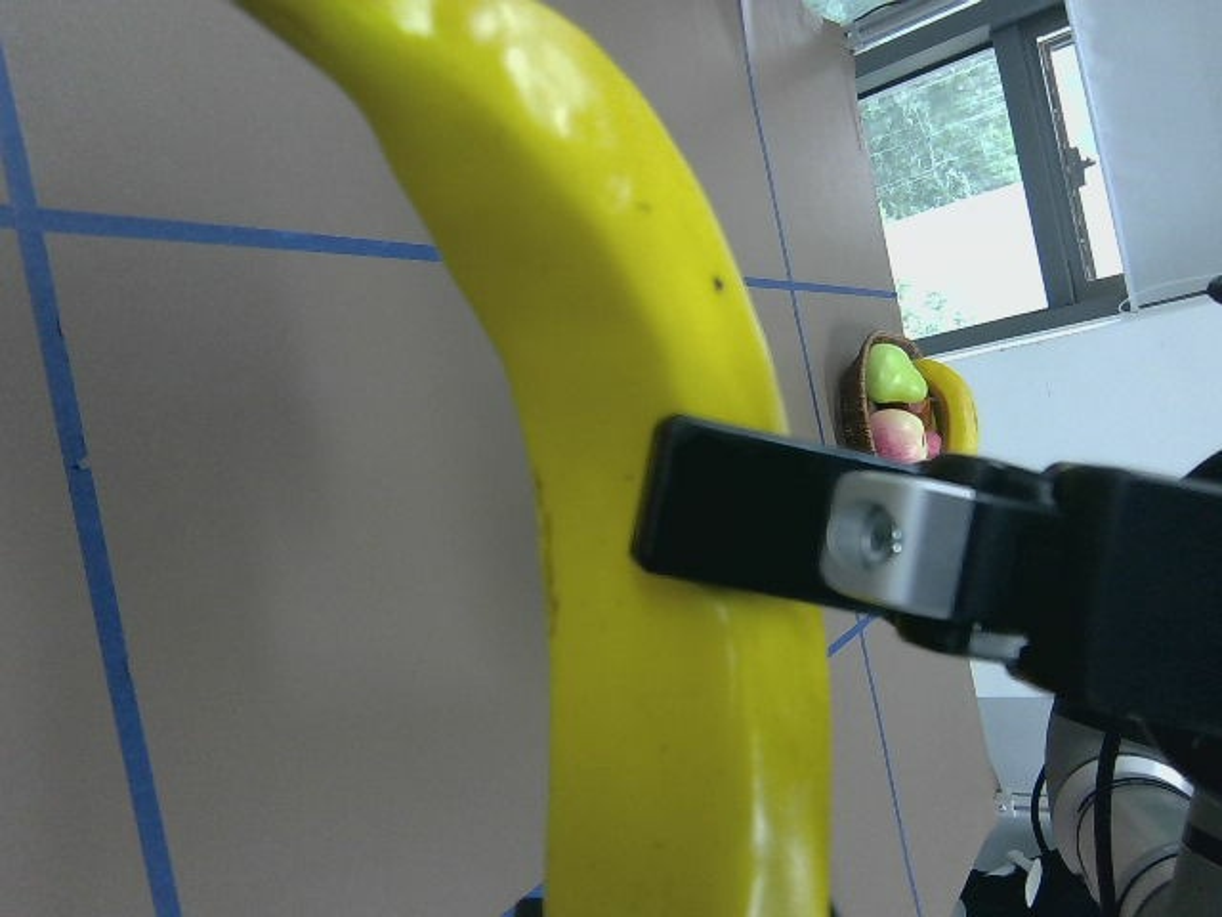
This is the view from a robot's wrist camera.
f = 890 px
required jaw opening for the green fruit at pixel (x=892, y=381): 7.2 centimetres
